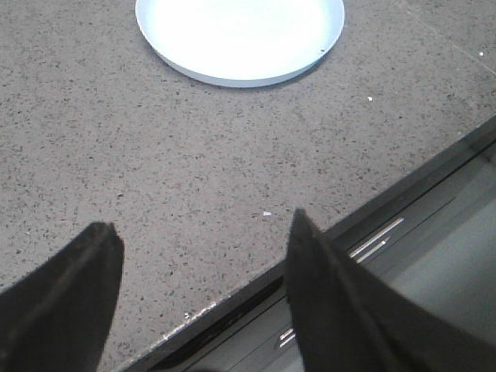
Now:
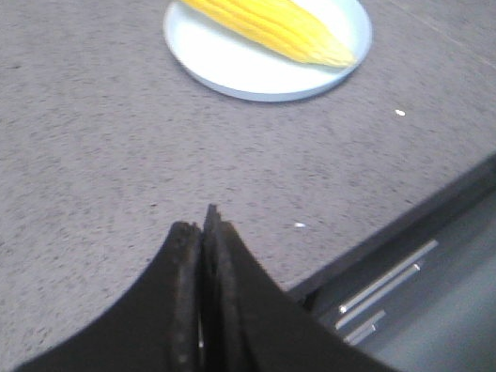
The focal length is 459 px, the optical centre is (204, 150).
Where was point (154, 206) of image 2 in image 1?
[120, 196]
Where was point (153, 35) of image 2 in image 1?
[122, 15]
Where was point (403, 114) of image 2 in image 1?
[373, 100]
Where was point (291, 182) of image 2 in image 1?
[260, 171]
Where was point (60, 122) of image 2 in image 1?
[24, 108]
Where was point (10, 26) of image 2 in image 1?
out of view
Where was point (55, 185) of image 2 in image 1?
[18, 174]
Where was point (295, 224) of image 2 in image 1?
[262, 212]
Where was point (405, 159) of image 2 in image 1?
[373, 146]
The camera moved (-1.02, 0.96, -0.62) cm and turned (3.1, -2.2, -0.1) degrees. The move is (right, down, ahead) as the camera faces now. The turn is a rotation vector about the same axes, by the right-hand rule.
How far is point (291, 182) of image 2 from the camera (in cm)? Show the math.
Match in image 1: (260, 171)
Lens distortion: small
Corrected for the turn = (260, 171) rotated by (-3.1, 2.2, 0.1) degrees = (278, 196)
Shift in y = 196 - 182 = 14 px
Pixels from centre = 196 - 150 = 46 px
Depth = (focal length * move down - pixels from centre * move ahead) / shift = (459 * 0.96 - 46 * (-0.62)) / 14 = (440.64 - (-28.52)) / 14 = 469.16 / 14 = 33.5 cm
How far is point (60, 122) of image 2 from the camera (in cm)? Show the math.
Match in image 1: (24, 108)
Lens distortion: small
Corrected for the turn = (24, 108) rotated by (-3.1, 2.2, 0.1) degrees = (45, 133)
Shift in x = 45 - 60 = -15 px
Pixels from centre = 45 - 204 = -159 px
Depth = (focal length * move right - pixels from centre * move ahead) / shift = (459 * (-1.02) - (-159) * (-0.62)) / (-15) = (-468.18 - 98.58) / (-15) = -566.76 / (-15) = 37.8 cm
